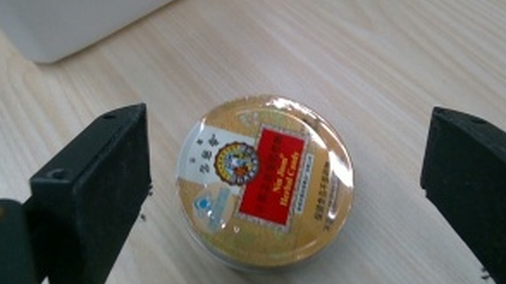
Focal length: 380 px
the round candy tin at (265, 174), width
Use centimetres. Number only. 6.7
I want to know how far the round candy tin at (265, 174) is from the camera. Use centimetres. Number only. 14.5
